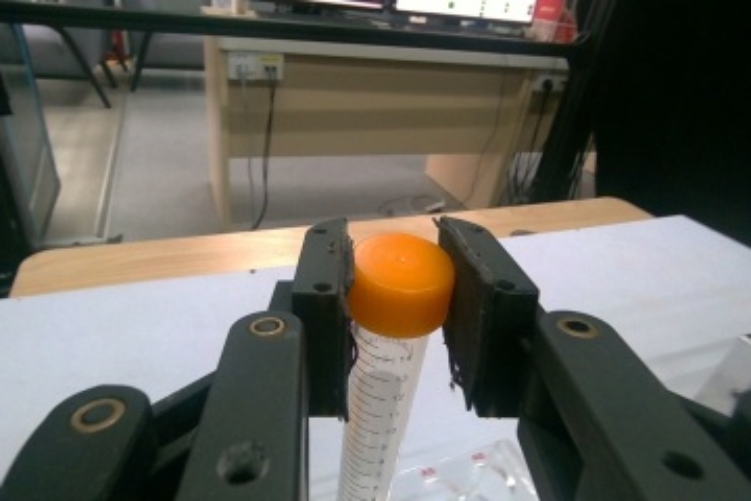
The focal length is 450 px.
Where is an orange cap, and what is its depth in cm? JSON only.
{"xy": [399, 295], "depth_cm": 8.7}
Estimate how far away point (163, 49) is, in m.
3.408
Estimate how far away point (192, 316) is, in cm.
35.1
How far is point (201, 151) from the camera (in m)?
2.533
